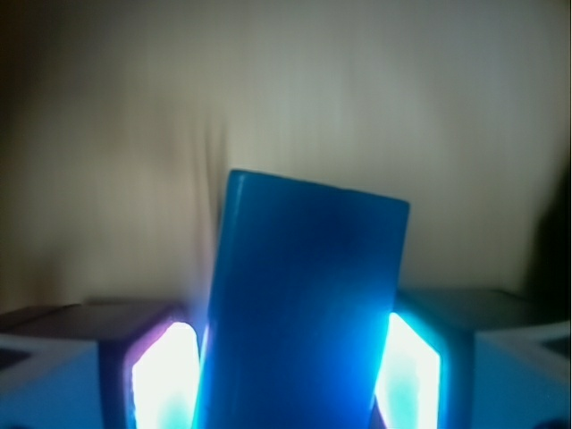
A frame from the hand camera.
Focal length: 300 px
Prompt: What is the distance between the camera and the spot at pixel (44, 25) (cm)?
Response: 7.0 cm or so.

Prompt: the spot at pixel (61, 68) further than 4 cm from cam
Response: yes

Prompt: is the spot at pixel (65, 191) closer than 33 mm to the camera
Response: no

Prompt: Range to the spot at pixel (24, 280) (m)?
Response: 0.076 m from the camera.

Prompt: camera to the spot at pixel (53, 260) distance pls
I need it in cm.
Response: 7.5 cm, roughly.

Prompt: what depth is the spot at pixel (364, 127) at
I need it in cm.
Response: I'd estimate 6.7 cm.

